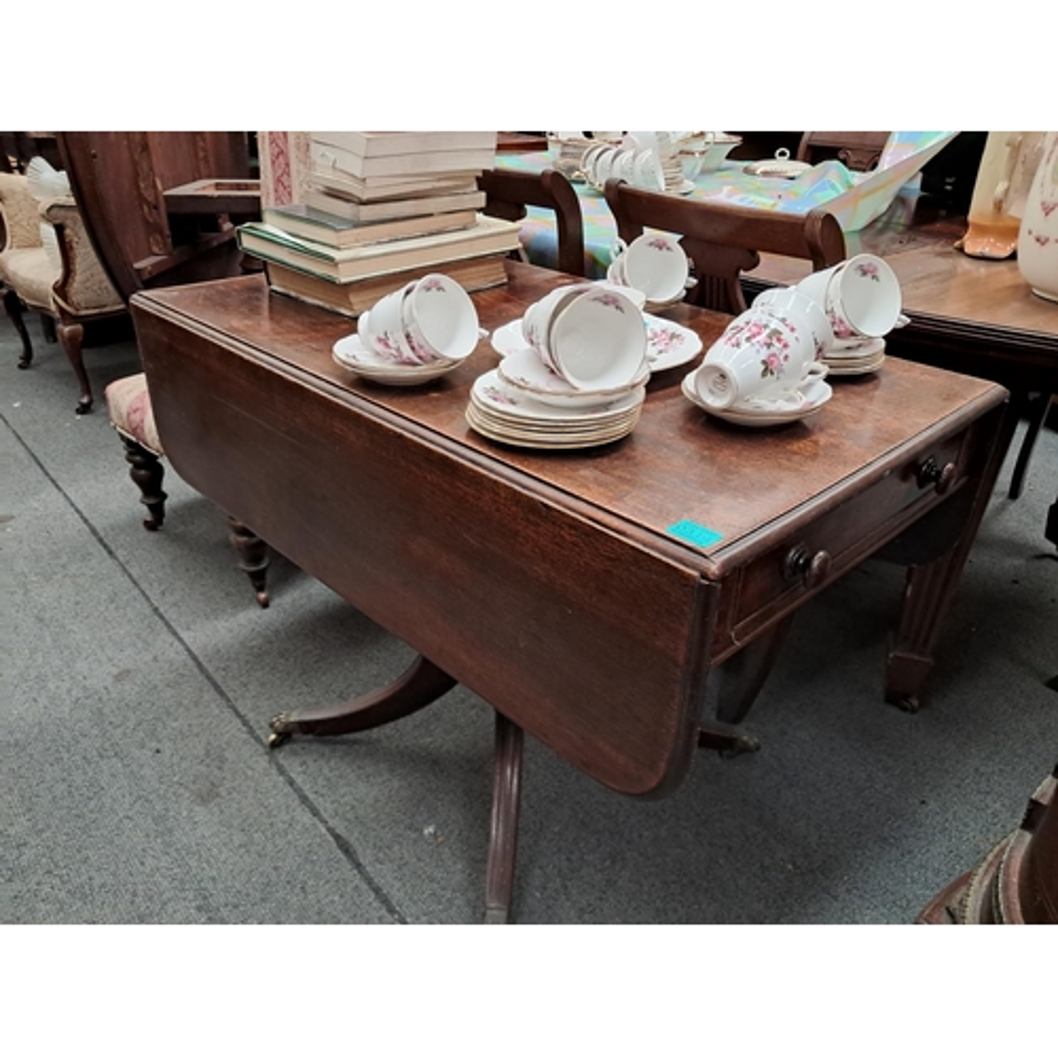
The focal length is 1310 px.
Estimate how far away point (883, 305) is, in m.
1.214
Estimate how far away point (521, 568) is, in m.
1.056
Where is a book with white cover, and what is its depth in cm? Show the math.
Pixel: (377, 252)
Edge pixels: (240, 248), (519, 244)
Size in the image = √((519 − 240)² + (248 − 244)²) = 279 px
Actual size ≈ 29.0 cm
Distance from the camera = focal length × actual size / size in the image = 1310 × 29.0 / 279 = 136.2 cm
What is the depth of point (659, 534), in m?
0.971
